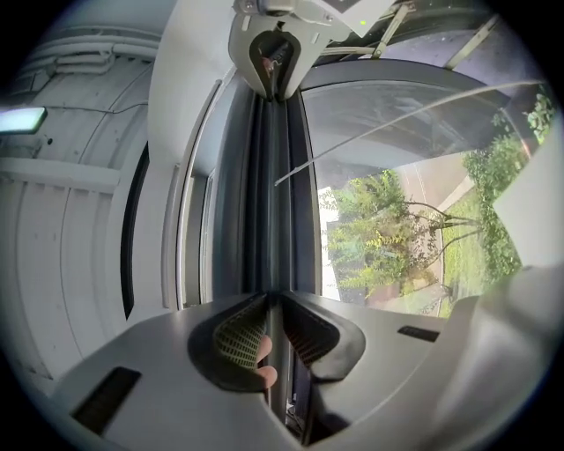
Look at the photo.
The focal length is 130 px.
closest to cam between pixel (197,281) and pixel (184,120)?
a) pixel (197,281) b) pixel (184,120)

b

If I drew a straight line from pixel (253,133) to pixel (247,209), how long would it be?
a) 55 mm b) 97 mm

b

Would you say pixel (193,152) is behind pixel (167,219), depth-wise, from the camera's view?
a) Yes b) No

b

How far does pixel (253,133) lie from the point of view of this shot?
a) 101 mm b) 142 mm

b

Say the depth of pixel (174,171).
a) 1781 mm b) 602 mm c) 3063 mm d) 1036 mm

b

